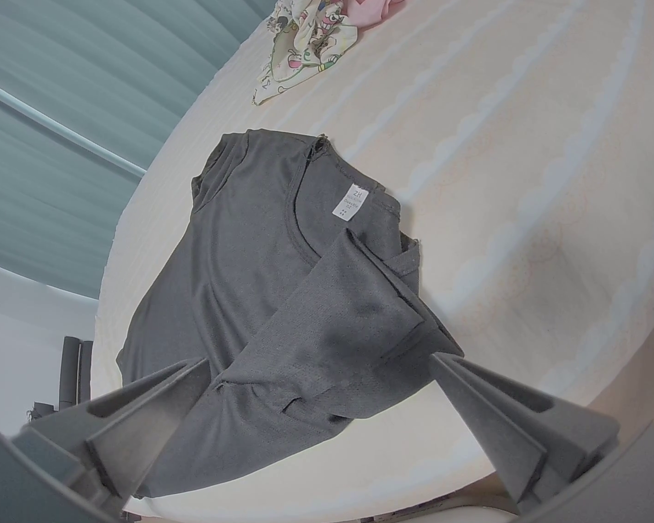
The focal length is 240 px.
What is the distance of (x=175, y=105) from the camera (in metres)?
1.107

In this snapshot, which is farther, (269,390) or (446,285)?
(269,390)

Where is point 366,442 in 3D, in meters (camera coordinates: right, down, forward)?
(0.027, 0.115, 0.132)

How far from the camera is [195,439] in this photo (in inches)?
7.94

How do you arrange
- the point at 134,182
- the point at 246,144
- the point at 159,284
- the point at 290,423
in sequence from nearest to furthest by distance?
1. the point at 290,423
2. the point at 246,144
3. the point at 159,284
4. the point at 134,182

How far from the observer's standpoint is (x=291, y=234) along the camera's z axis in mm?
223

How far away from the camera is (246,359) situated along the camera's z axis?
177 mm

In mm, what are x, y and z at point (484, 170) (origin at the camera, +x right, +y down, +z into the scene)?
(109, -60, 139)

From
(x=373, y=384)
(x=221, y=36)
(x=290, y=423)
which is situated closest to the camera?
(x=373, y=384)

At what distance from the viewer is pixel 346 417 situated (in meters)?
0.132

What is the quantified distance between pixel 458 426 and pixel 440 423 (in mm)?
10

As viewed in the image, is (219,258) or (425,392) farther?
(219,258)

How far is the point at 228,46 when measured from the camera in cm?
100.5

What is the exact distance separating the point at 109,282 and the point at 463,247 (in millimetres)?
1196

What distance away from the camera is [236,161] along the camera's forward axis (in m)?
0.317

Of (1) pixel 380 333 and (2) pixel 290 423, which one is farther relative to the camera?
(2) pixel 290 423

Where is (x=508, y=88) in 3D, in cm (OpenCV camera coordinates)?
(15.2, -13.7, 13.7)

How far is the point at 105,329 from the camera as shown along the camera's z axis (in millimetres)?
620

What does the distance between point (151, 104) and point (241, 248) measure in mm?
1534

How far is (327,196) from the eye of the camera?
21.4 cm

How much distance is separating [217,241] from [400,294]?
25.1 cm

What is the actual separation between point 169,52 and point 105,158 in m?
0.793
